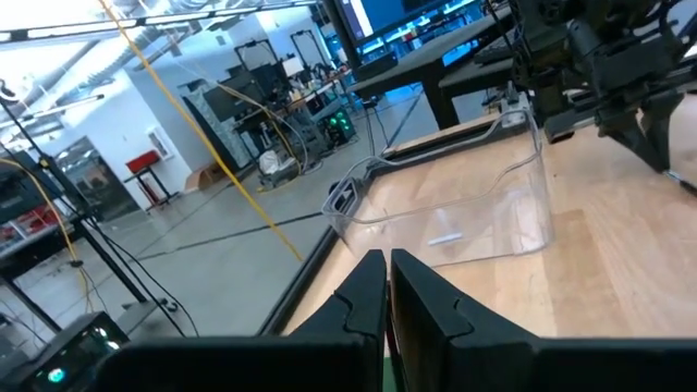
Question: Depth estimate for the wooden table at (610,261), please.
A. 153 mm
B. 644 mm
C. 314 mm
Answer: C

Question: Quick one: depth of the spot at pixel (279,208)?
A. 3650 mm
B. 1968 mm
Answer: A

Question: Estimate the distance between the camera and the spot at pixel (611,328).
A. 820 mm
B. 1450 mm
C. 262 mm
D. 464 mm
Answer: C

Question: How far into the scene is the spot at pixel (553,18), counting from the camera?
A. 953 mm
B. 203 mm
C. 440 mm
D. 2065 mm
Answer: C

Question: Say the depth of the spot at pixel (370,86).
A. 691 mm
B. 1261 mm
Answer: B

